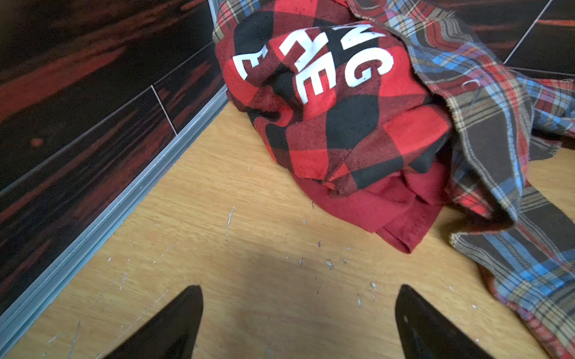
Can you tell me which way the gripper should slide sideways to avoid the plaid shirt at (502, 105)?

Left

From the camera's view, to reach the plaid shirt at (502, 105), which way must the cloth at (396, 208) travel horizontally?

Right

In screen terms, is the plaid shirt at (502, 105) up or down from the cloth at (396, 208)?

Up

